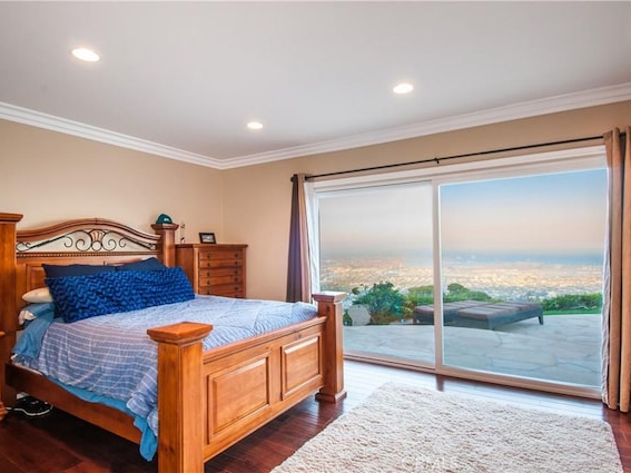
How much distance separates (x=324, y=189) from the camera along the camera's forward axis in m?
4.66

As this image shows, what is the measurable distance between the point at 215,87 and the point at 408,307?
117 inches

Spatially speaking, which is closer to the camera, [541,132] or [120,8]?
[120,8]

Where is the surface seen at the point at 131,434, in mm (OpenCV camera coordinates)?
(-1052, 1133, 2208)

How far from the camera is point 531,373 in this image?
3631 millimetres

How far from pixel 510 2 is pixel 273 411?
2804mm

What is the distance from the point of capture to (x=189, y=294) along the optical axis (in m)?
3.85

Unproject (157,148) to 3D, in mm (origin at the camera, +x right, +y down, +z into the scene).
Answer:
(-1865, -1036, 4554)

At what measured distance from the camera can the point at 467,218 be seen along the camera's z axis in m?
3.95

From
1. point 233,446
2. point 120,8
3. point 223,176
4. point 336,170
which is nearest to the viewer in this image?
point 120,8

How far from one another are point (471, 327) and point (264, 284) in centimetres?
251

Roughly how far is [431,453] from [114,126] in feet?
12.8

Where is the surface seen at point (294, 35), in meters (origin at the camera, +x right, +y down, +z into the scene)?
(-0.12, -1.16, 2.25)

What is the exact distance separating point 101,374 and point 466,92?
331cm

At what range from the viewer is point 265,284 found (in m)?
5.05

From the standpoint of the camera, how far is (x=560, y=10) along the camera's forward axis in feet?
6.84

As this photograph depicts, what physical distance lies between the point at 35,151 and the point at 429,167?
373 centimetres

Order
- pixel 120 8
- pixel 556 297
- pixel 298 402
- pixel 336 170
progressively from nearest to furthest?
1. pixel 120 8
2. pixel 298 402
3. pixel 556 297
4. pixel 336 170

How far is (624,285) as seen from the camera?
9.91ft

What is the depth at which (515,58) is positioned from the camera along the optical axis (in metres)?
2.61

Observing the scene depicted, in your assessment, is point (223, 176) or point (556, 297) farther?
point (223, 176)

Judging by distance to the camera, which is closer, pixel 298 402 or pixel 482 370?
pixel 298 402

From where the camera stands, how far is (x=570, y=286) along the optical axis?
139 inches
